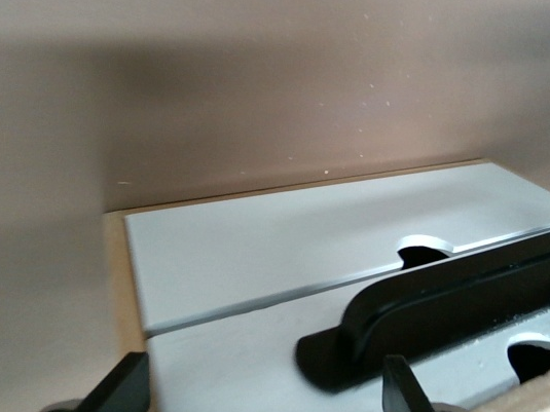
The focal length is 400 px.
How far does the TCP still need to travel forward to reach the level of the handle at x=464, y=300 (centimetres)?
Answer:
3.1 cm.
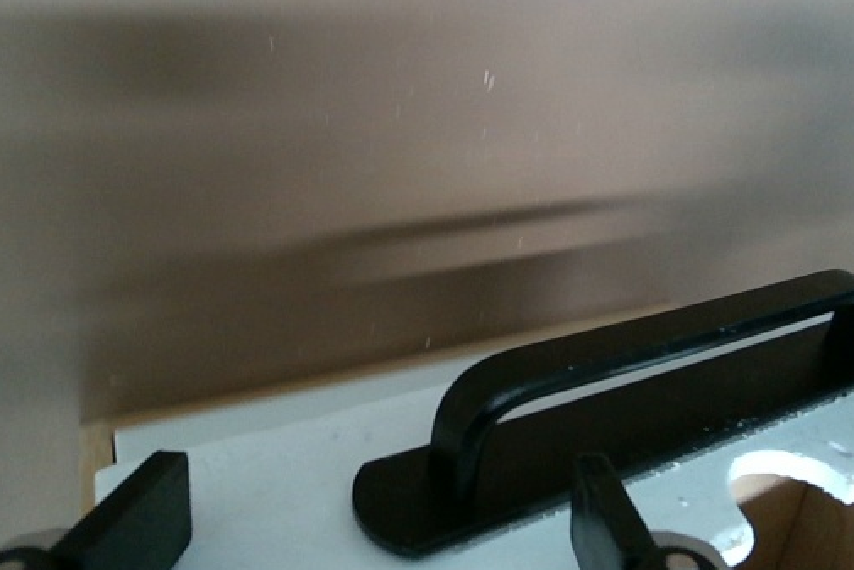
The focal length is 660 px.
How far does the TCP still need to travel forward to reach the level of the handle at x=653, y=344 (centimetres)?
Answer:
2.5 cm.
